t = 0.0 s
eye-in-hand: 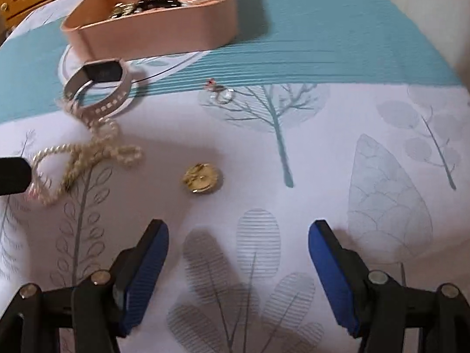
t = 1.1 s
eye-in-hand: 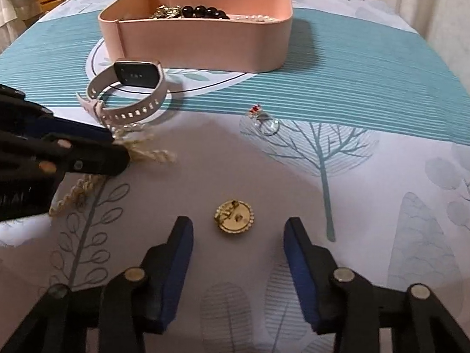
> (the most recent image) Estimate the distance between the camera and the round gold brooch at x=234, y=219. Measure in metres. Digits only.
0.128
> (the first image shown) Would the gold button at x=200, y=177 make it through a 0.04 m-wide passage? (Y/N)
Y
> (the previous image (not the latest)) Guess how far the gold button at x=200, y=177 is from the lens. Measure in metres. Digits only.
0.151
